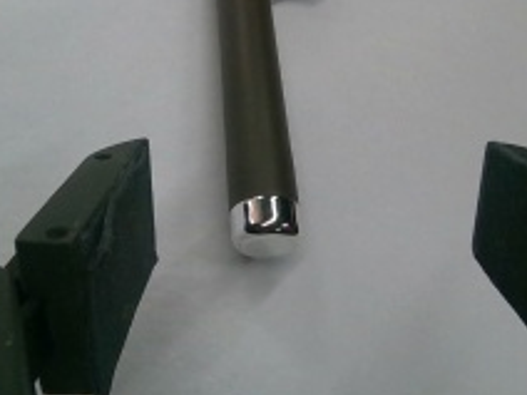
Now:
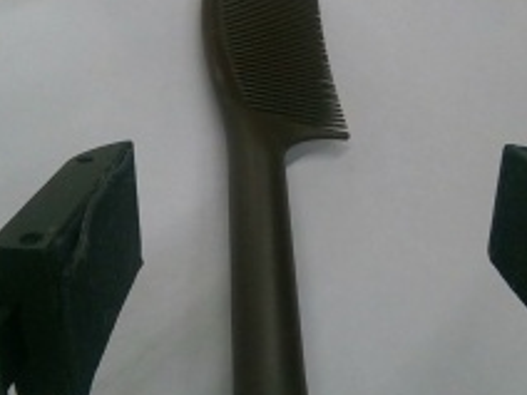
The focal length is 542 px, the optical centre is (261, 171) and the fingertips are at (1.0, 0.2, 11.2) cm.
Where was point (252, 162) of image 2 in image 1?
out of view
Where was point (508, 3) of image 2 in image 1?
out of view
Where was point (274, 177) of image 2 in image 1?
[261, 5]
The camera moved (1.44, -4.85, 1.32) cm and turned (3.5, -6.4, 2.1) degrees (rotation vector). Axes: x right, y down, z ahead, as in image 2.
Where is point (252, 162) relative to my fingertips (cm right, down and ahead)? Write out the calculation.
Same point in image 1: out of view, so can't triangulate
Depth by eye: about 17.5 cm
Right of the camera = (x - centre x) * depth / focal length = (252 - 261) * 17.5 / 542 = -0.3 cm
Down from the camera = (y - centre y) * depth / focal length = (162 - 171) * 17.5 / 542 = -0.3 cm
From the fingertips = (right, down, depth) - fingertips = (-0.3, -0.3, 17.5) - (1.0, 0.2, 11.2) = (-1.3, -0.5, 6.3) cm
Between the fingers? no
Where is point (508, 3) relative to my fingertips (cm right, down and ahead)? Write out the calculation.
Same point in image 1: out of view, so can't triangulate
Depth by eye: about 28.2 cm
Right of the camera: about 13.0 cm
Down from the camera: about -8.8 cm
From the fingertips = (right, down, depth) - fingertips = (13.0, -8.8, 28.2) - (1.0, 0.2, 11.2) = (12.0, -9.0, 17.0) cm
Between the fingers? no
